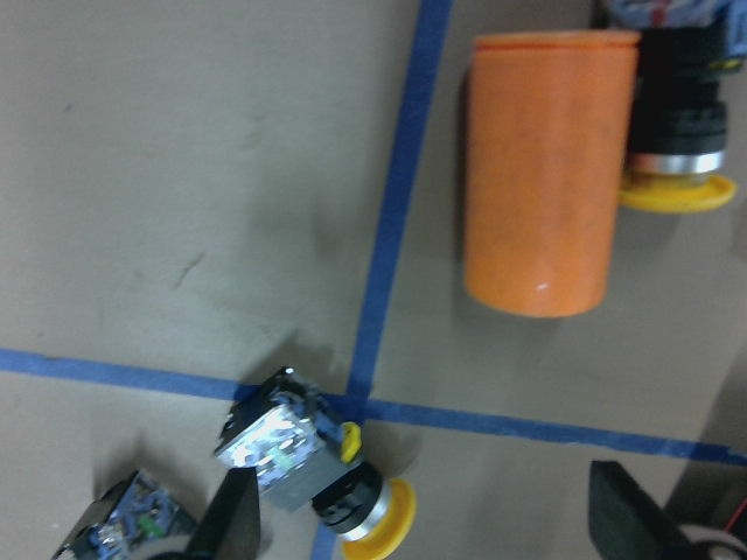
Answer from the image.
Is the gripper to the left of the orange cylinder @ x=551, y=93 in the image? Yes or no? yes
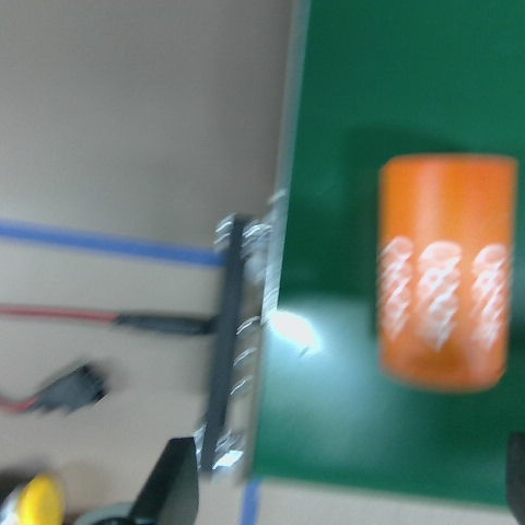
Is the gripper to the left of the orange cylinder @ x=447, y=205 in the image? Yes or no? yes
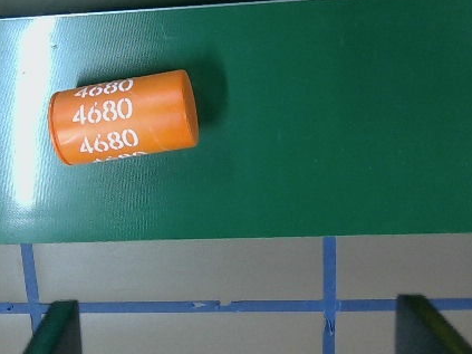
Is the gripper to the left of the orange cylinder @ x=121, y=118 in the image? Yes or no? no
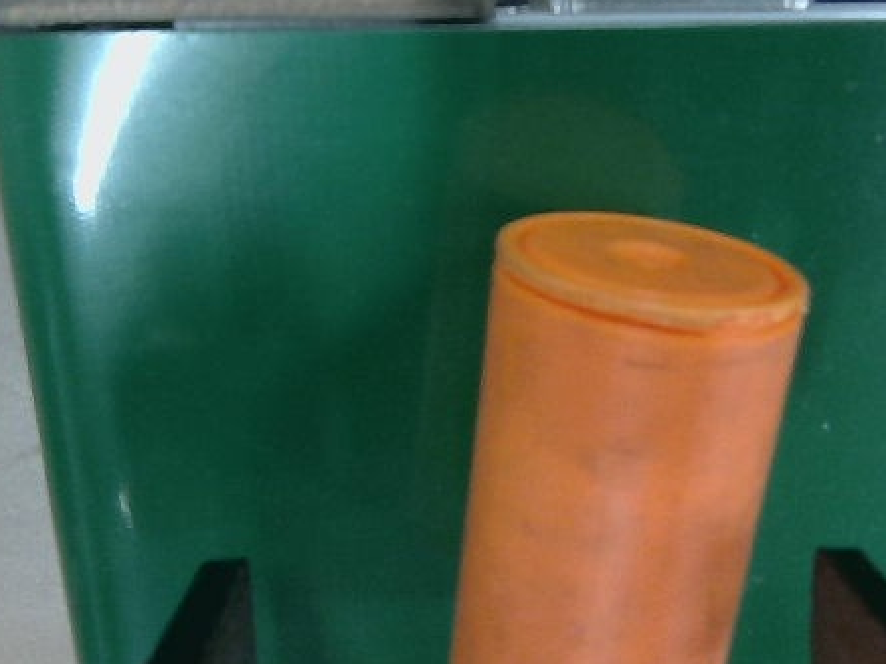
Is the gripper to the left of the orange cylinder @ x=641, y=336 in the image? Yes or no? yes
